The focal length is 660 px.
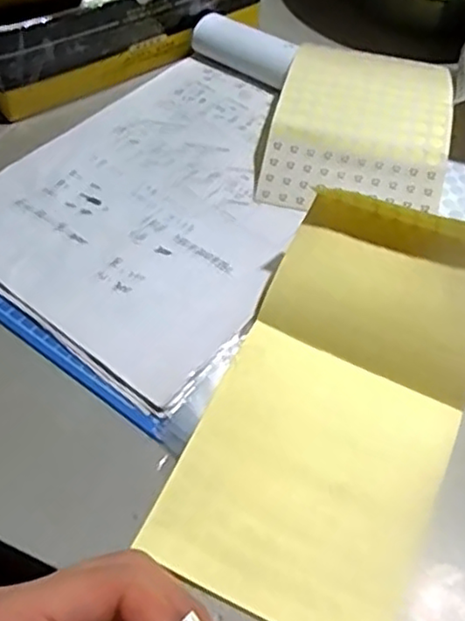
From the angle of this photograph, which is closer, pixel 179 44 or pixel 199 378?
pixel 199 378

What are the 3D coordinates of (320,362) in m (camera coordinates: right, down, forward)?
(0.049, 0.028, 0.370)

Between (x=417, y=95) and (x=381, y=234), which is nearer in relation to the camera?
(x=381, y=234)

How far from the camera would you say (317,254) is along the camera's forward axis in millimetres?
381

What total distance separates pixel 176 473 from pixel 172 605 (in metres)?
0.079

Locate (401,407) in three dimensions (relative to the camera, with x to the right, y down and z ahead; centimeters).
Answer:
(9.1, 5.2, 35.9)

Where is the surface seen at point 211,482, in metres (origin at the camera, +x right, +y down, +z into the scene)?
(-0.010, 0.084, 0.338)

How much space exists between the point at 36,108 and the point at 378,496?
1.215 feet

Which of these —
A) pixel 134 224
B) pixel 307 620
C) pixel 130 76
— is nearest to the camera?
pixel 307 620

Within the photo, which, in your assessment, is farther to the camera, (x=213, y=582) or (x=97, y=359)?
(x=97, y=359)

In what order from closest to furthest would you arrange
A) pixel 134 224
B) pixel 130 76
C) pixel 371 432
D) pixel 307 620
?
pixel 307 620, pixel 371 432, pixel 134 224, pixel 130 76

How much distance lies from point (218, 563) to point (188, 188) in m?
0.247

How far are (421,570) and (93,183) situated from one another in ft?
1.022

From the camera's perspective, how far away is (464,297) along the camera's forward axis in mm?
359

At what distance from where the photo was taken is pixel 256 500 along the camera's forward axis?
1.099ft

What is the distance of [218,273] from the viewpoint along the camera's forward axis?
415 mm

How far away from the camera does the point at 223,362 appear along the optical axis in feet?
1.220

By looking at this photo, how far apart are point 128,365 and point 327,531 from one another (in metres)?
0.136

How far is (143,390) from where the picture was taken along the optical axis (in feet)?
1.193

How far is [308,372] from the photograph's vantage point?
1.206 feet

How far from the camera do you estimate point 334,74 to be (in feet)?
1.607

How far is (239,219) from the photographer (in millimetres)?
445

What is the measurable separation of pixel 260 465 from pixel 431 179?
0.226m
